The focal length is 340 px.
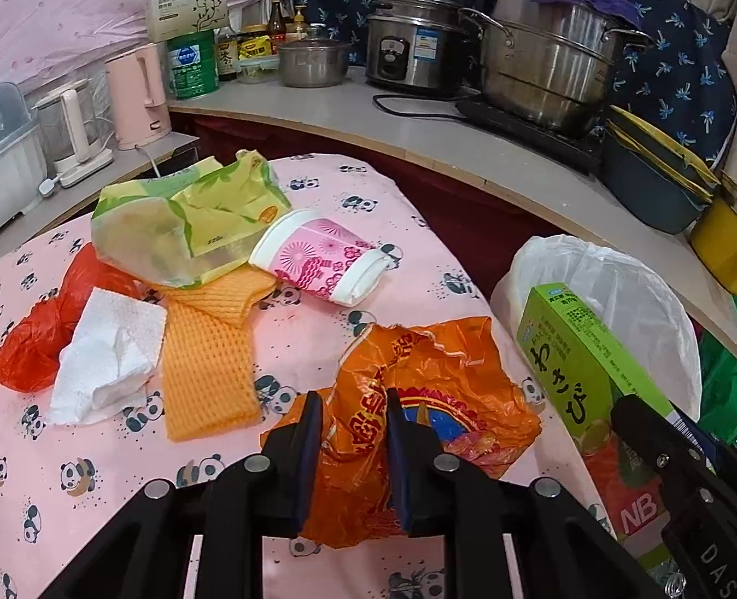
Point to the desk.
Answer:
(93,510)

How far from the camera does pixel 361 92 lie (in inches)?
25.73

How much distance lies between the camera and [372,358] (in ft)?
0.386

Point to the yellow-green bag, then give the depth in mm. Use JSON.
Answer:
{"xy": [175, 224], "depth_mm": 189}

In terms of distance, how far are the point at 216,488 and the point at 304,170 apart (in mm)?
403

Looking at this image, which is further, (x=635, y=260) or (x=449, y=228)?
(x=449, y=228)

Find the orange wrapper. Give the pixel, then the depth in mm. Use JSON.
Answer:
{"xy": [432, 394], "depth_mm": 132}

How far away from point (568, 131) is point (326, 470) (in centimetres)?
65.2

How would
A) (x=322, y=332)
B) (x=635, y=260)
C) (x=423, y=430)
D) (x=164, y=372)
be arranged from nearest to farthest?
(x=423, y=430) → (x=164, y=372) → (x=322, y=332) → (x=635, y=260)

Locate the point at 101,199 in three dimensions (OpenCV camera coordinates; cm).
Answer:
(-17.7, -6.9, 16.5)

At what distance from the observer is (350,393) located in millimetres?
108

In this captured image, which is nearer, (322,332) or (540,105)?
(322,332)

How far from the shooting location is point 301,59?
62.1 cm

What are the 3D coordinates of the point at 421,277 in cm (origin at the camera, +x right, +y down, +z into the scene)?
(4.5, -1.9, 28.4)

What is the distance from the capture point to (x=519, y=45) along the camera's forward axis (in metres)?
0.392

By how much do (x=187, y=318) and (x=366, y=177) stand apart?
27.2 cm

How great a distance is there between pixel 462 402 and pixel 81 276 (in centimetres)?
27.9

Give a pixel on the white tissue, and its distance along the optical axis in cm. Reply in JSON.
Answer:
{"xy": [103, 356], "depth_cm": 18.0}

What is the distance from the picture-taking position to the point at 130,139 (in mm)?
567

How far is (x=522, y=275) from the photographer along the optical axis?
287 mm

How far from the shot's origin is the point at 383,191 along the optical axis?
0.373 metres
